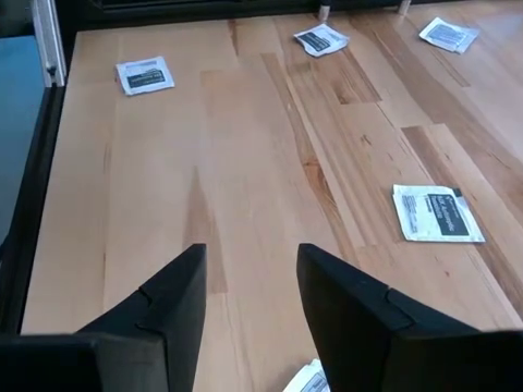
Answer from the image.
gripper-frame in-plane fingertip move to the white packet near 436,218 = right 0.150 metres and down 0.053 metres
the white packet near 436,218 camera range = 0.264 metres
